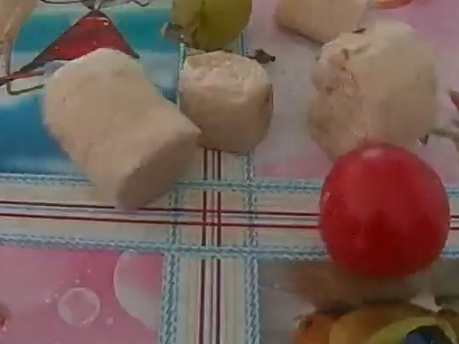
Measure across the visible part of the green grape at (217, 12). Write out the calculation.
Actual span ≈ 2.4 cm
Edges: (172, 4), (249, 18)
Span in the image = √((249 − 172)² + (18 − 4)²) = 78 px
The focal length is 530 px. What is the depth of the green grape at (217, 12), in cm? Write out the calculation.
Depth = focal length × actual span ÷ span in the image = 530 × 2.4 ÷ 78 = 16.3 cm
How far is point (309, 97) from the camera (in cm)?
15.6
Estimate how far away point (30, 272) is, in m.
0.122
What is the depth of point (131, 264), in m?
0.124
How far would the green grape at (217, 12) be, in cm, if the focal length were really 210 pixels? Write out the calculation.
Depth = focal length × actual span ÷ span in the image = 210 × 2.4 ÷ 78 = 6.5 cm
